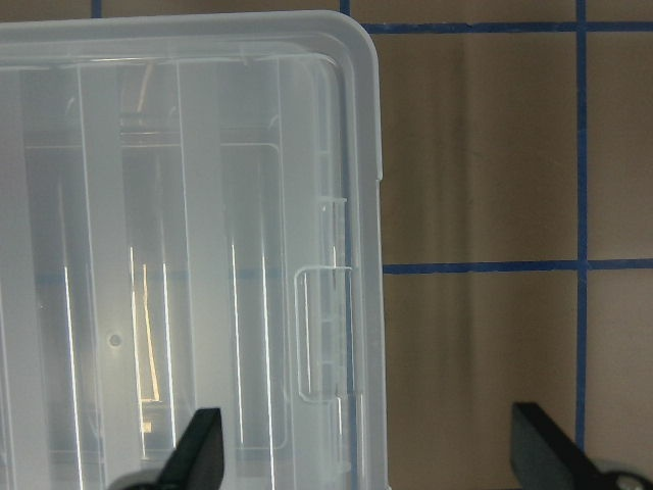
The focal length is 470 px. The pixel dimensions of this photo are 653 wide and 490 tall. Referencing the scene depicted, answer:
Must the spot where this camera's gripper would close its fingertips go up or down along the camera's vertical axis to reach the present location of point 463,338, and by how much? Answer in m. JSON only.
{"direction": "down", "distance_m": 0.036}

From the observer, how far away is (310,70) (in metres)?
0.336

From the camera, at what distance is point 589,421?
49.6cm

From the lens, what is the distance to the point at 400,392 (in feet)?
1.606

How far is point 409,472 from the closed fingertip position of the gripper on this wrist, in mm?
389

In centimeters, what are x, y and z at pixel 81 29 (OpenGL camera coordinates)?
(-14.3, 12.7, -27.4)

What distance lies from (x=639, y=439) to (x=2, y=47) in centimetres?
65.3

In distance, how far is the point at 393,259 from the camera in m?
0.478

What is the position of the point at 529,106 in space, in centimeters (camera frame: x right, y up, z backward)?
(19.9, 13.9, -46.9)

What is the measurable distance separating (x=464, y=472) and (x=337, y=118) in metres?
0.394

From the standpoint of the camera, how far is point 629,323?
19.20 inches

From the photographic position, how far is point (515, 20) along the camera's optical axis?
0.461m

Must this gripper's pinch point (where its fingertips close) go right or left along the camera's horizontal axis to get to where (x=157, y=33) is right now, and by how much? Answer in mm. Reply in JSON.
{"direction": "left", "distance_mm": 112}

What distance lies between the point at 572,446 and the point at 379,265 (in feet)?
0.663

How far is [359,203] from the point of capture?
1.007 ft

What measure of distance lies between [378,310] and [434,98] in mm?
251

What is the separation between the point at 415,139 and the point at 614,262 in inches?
9.45

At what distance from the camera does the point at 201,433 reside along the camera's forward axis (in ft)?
0.422

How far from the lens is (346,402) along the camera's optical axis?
330mm

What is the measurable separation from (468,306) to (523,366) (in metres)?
0.086

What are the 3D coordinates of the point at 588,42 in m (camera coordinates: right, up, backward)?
(0.256, 0.201, -0.465)

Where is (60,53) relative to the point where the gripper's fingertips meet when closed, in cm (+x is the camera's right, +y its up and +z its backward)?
(-17.7, 17.7, -13.0)
